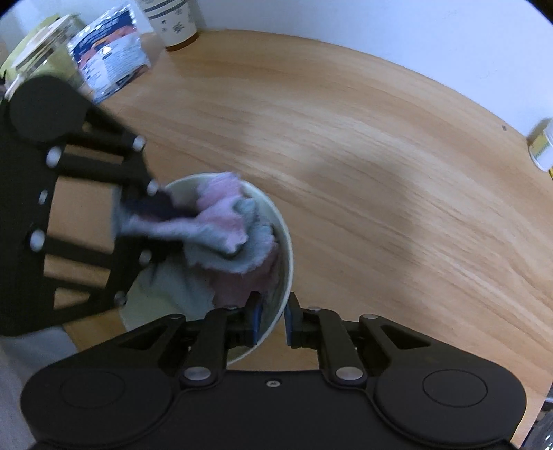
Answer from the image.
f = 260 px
[request] Please compute the straight-line distance between the surface at (x=303, y=303) and the surface at (x=313, y=267). (Unit: inches) A rough figure will do. Tell me briefly.
[reply] 1 inch
[request] Please compute the straight-line distance between the surface at (x=189, y=89) and the surface at (x=272, y=21). (Unit: inches) A rough figure will do. Tell me briefly.
[reply] 6 inches
[request] Please compute the straight-line distance between the surface at (x=148, y=89) and the surface at (x=111, y=412). (Unit: inches) A rough figure will do. Tell me briefly.
[reply] 15 inches
[request] Range to the surface at (x=148, y=89) (inches)? A rough figure will do. Tell me briefly.
[reply] 12 inches from the camera.
[request] What's the camera's distance to the surface at (x=189, y=89) (inches)? A rough figure will do. Tell me briefly.
[reply] About 11 inches.
[request] I want to know how far the surface at (x=272, y=21) is from the camera. (Unit: inches) A rough figure will do. Tell me briefly.
[reply] I'd say 11 inches.
[request] Between the surface at (x=111, y=412) and the surface at (x=453, y=233), which is at greater depth? Tell me briefly.
[reply] The surface at (x=453, y=233) is farther.
[request] From this vantage point, how far off is the surface at (x=303, y=303) (inches)? A rough figure will do. Tell me briefly.
[reply] Roughly 7 inches from the viewpoint.
